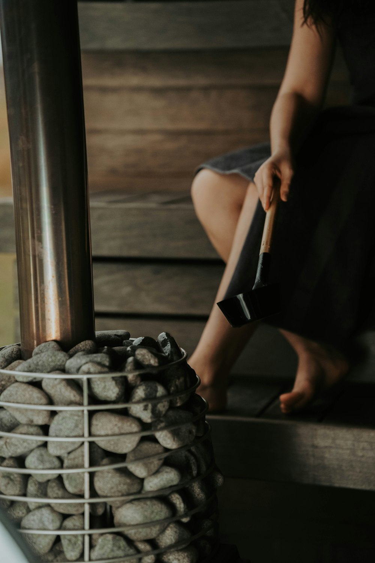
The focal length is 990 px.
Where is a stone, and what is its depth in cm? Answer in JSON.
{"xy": [143, 517], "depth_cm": 164.3}
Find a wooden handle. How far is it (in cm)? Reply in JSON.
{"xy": [270, 223], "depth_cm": 197.8}
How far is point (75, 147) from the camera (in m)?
1.73
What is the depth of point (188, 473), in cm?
170.8
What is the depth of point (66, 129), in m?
1.72
